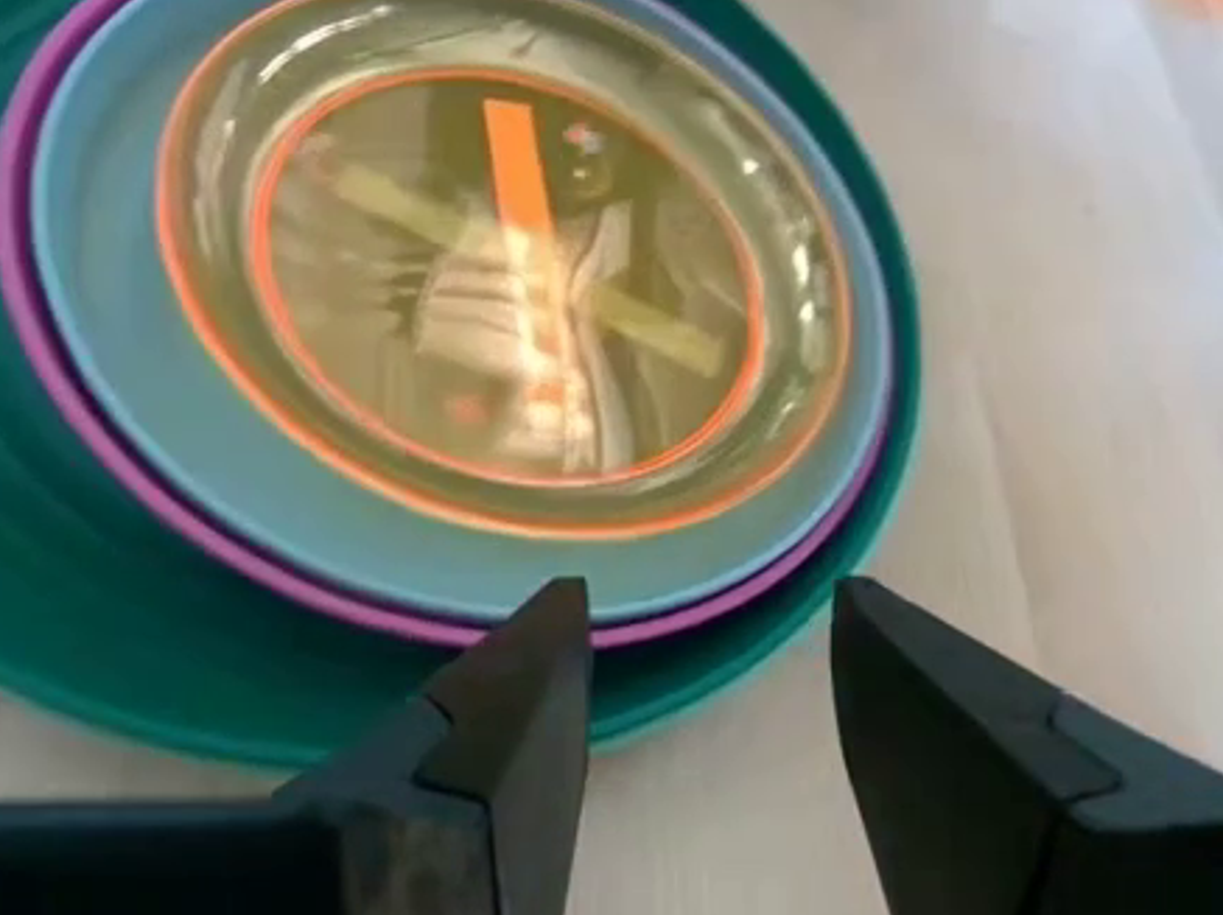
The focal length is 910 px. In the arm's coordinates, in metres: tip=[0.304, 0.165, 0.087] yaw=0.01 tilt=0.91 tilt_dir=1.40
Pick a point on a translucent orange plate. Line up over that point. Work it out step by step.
Translucent orange plate: pixel (491, 256)
Spot straight below the gripper: (580, 798)
Gap right in the picture: about -0.032 m
Gap up in the picture: about 0.112 m
Picture right, in the arm's axes = (cos(yaw), sin(yaw)) = (cos(0.01), sin(0.01)) = (1.000, 0.010)
Picture up, in the arm's axes = (-sin(yaw), cos(yaw)) = (-0.010, 1.000)
Move = gap right * picture right + gap up * picture up = -0.032 * (1.000, 0.010) + 0.112 * (-0.010, 1.000) = (-0.033, 0.112) m
Goal = tip + move = (0.304, 0.165) + (-0.033, 0.112) = (0.271, 0.277) m
Length of the move = sqrt((-0.033)^2 + 0.112^2) = 0.117 m
Already lined up (within 0.02 m)? 0.117 >= 0.02, so no
